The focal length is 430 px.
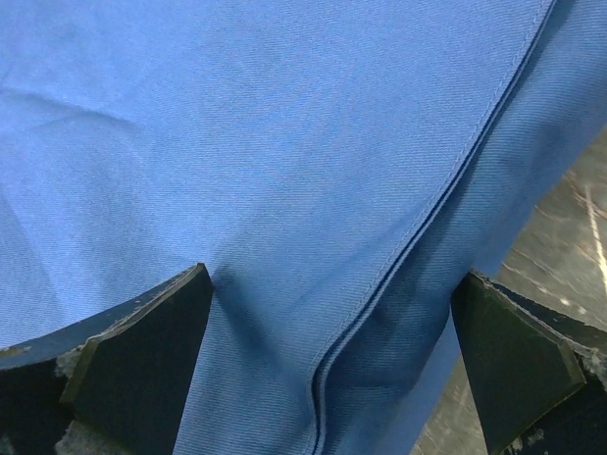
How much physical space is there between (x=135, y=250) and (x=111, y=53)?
9.1cm

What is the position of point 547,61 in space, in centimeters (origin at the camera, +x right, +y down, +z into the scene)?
(7.2, -4.9, 11.9)

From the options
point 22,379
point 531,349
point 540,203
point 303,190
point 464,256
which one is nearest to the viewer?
point 22,379

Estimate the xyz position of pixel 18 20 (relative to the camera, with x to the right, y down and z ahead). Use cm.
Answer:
(-13.8, -10.1, 21.4)

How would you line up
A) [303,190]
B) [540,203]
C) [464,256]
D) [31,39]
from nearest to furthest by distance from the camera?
[464,256]
[303,190]
[540,203]
[31,39]

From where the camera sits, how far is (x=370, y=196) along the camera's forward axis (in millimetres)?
140

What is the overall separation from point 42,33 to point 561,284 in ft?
0.85

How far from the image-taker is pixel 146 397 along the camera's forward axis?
0.10 metres

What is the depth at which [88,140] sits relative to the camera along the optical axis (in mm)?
187

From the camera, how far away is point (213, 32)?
0.580 feet

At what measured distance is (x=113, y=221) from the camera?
0.17m

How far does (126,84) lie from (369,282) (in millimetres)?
137

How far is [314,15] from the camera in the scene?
0.16m

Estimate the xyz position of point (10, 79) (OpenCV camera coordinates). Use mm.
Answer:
(-138, -70, 208)

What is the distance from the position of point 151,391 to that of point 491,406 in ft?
0.28

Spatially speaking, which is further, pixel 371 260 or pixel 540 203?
pixel 540 203

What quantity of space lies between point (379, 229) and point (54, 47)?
0.580 ft

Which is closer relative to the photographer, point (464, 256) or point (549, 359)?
point (549, 359)

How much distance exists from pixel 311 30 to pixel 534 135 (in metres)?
0.09

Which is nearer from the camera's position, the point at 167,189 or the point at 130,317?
the point at 130,317

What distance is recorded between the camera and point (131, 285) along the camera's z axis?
16.5 centimetres

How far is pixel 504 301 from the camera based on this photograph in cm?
10.0

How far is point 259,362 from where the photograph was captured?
14.4cm
